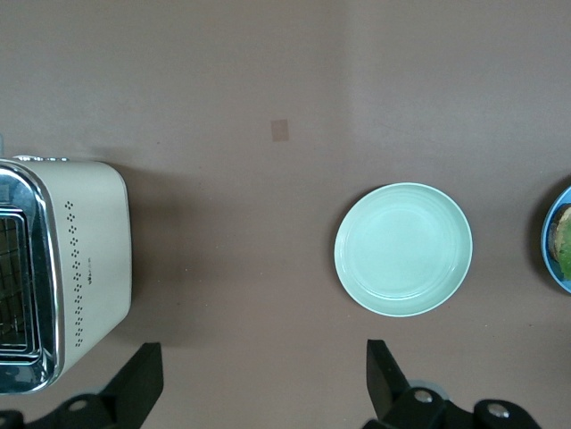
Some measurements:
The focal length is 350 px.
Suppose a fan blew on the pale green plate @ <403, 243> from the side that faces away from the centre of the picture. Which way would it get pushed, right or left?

left

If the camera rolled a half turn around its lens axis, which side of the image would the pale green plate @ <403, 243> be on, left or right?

left

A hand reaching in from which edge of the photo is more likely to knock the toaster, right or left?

left

